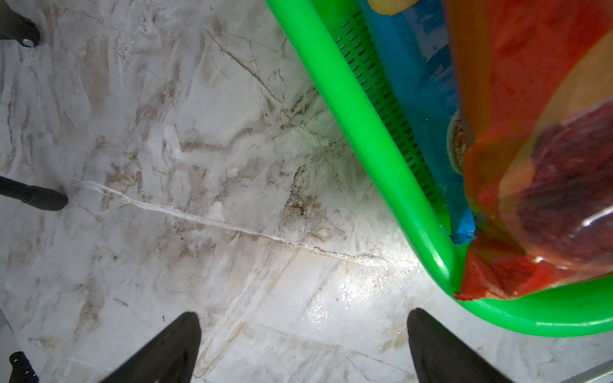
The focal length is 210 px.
Need depth of point 77,232 from the camera. Round it.
21 centimetres.
distance from camera to point 246,24? Round it.
Its depth is about 18 centimetres.
Which has the larger depth value, point 534,360 or point 529,166?
Point 534,360, by depth.
Between point 284,146 and point 477,74, which is at greater depth?
Point 284,146 sits farther back.
For this image, determine the depth of point 214,189. Round it.
Somewhere near 20 centimetres.
For the log: distance between point 529,166 and point 77,232? Round it.
Just about 32 centimetres.
